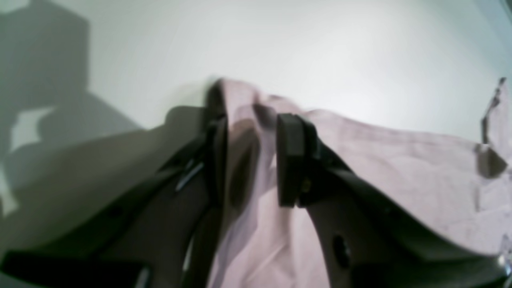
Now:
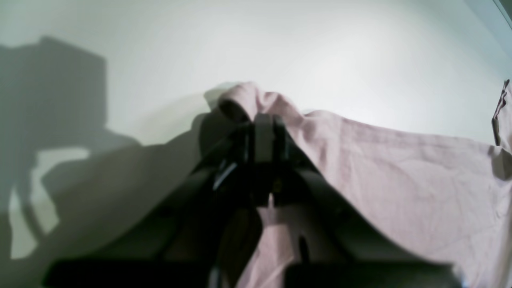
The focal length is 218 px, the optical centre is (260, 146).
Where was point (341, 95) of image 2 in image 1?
[341, 91]
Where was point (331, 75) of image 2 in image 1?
[333, 71]
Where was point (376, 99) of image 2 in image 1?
[373, 95]
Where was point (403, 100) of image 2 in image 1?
[399, 96]
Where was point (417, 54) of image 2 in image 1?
[416, 50]
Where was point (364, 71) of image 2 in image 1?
[364, 67]
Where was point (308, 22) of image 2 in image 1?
[314, 16]
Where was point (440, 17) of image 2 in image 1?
[442, 11]
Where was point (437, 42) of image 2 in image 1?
[437, 38]
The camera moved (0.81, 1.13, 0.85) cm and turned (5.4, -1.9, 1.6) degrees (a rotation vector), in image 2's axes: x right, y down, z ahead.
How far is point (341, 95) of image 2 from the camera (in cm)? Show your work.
Same point in image 1: (341, 91)
Lens distortion: small
With the camera's turn undone = (341, 91) rotated by (-5.4, 1.9, -1.6) degrees = (346, 110)
Parallax in y = 110 − 95 = 15 px
Pixels from centre = 110 − 146 = -36 px
Depth = (focal length × move down − pixels from centre × move ahead) / parallax = (218 × 1.13 − (-36) × 0.85) / 15 = (246.34 − (-30.6)) / 15 = 276.94 / 15 = 18.5 cm
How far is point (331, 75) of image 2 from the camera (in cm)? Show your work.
Same point in image 1: (333, 71)
Lens distortion: small
With the camera's turn undone = (333, 71) rotated by (-5.4, 1.9, -1.6) degrees = (337, 91)
Parallax in y = 91 − 75 = 16 px
Pixels from centre = 91 − 146 = -55 px
Depth = (focal length × move down − pixels from centre × move ahead) / parallax = (218 × 1.13 − (-55) × 0.85) / 16 = (246.34 − (-46.75)) / 16 = 293.09 / 16 = 18.3 cm
